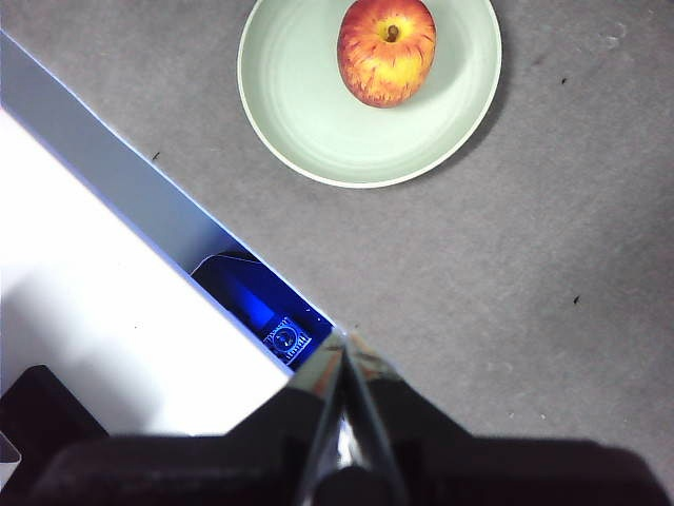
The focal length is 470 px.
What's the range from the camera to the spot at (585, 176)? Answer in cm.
~35 cm
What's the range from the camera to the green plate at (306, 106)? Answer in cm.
~39 cm
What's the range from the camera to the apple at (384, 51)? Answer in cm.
~31 cm
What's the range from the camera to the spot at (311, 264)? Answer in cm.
~37 cm
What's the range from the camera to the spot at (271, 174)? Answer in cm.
~39 cm
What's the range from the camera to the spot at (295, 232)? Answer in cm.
~38 cm
